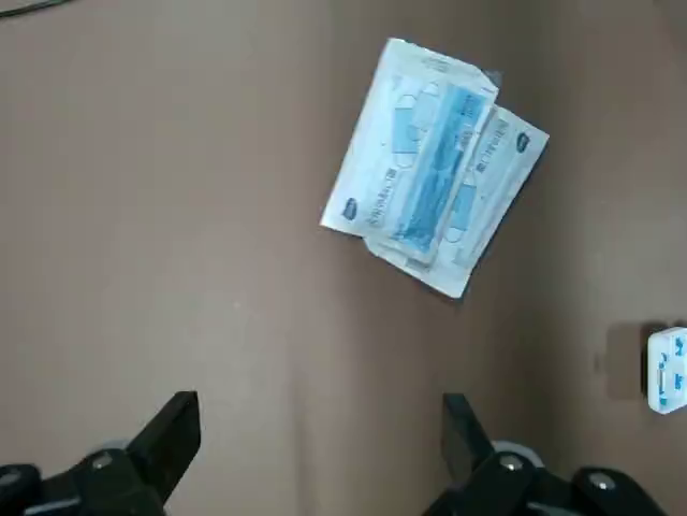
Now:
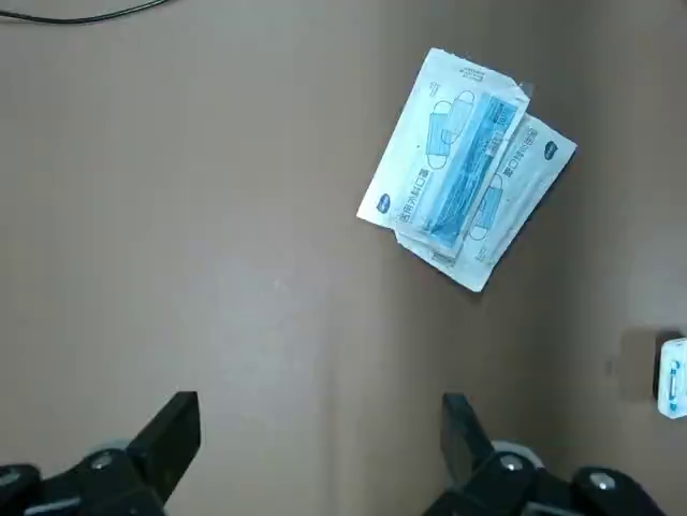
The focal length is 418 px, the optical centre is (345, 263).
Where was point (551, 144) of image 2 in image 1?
[522, 136]
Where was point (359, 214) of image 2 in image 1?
[323, 222]
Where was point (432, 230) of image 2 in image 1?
[404, 235]
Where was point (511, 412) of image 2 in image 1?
[500, 422]
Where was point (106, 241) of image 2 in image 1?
[38, 270]
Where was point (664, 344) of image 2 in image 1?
[651, 337]
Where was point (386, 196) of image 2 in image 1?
[353, 200]
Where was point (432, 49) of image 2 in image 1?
[391, 40]
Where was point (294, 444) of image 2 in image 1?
[270, 479]
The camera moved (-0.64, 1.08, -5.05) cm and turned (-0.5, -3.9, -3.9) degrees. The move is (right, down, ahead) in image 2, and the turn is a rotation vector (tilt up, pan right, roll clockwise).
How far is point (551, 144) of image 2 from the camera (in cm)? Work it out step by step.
In image 1: (522, 136)
Lens distortion: small
Corrected for the turn = (522, 136) rotated by (0.5, 3.9, 3.9) degrees = (566, 142)
Parallax in x = 566 - 551 = 15 px
Pixels from centre = 566 - 345 = 221 px
Depth = (focal length * move right - pixels from centre * move ahead) / parallax = (418 * (-0.64) - 221 * (-5.05)) / 15 = (-267.52 - (-1116.05)) / 15 = 848.53 / 15 = 56.6 cm
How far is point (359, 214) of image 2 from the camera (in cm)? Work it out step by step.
In image 1: (323, 222)
Lens distortion: small
Corrected for the turn = (323, 222) rotated by (0.5, 3.9, 3.9) degrees = (354, 218)
Parallax in x = 354 - 359 = -5 px, too small to triangulate
Depth ≈ 58.1 cm
